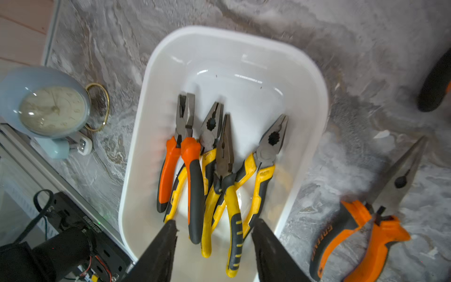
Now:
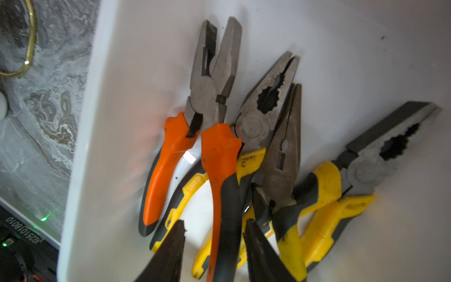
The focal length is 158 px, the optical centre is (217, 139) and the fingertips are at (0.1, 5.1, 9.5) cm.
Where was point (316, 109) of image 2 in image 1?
[241, 125]
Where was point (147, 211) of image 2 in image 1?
[160, 194]
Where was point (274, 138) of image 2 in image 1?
[217, 142]
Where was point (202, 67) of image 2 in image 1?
[179, 113]
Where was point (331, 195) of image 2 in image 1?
[251, 169]
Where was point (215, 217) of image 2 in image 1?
[188, 185]
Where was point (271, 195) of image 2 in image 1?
[220, 173]
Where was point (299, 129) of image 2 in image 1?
[230, 136]
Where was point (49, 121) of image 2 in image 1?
[111, 151]
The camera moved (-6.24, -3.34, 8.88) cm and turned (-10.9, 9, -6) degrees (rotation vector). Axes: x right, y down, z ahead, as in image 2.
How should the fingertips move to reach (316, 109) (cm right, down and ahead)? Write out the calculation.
In image 1: (241, 125)
Lens distortion: small
Without the rotation = (241, 125) rotated by (10.9, -9, 6) degrees = (219, 96)
Disparity in x = 219 - 316 = -97 px
Pixels from centre = 219 - 217 = 2 px
Depth = (focal length * move right - pixels from centre * move ahead) / disparity = (158 * (-6.24) - 2 * 8.88) / (-97) = (-985.92 - 17.76) / (-97) = -1003.68 / (-97) = 10.3 cm
Right of the camera ~ 6.5 cm
Down from the camera ~ -1.8 cm
Offset = (right, down, depth) - fingertips = (6.5, -1.8, 10.3) - (0.1, 5.1, 9.5) = (6.4, -6.9, 0.8) cm
Would the fingertips close on that exact spot? no
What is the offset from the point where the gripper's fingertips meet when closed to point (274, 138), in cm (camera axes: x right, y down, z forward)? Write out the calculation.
In image 1: (217, 142)
Lens distortion: small
Without the rotation = (217, 142) rotated by (10.9, -9, 6) degrees = (193, 110)
Disparity in x = 193 - 274 = -81 px
Pixels from centre = 193 - 217 = -24 px
Depth = (focal length * move right - pixels from centre * move ahead) / disparity = (158 * (-6.24) - (-24) * 8.88) / (-81) = (-985.92 - (-213.12)) / (-81) = -772.8 / (-81) = 9.5 cm
Right of the camera = (x - centre x) * depth / focal length = (274 - 217) * 9.5 / 158 = 3.4 cm
Down from the camera = (y - centre y) * depth / focal length = (138 - 139) * 9.5 / 158 = -0.1 cm
Offset = (right, down, depth) - fingertips = (3.4, -0.1, 9.5) - (0.1, 5.1, 9.5) = (3.3, -5.2, 0.0) cm
Would the fingertips close on that exact spot? no
